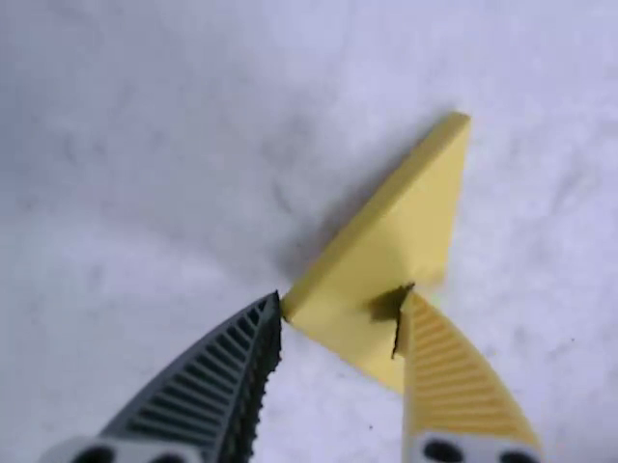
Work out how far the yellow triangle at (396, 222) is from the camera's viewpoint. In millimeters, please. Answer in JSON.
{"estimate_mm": 105}
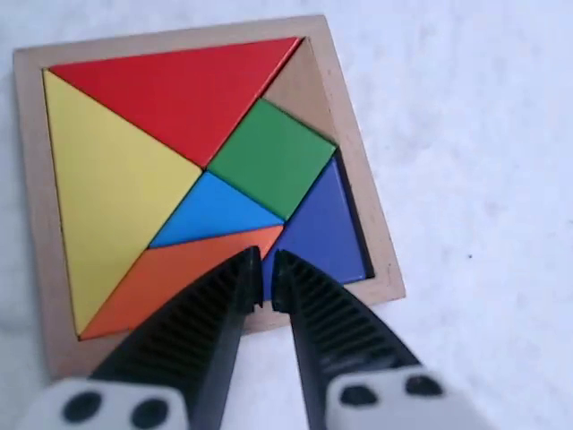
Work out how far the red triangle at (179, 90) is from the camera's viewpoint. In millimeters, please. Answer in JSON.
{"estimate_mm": 152}
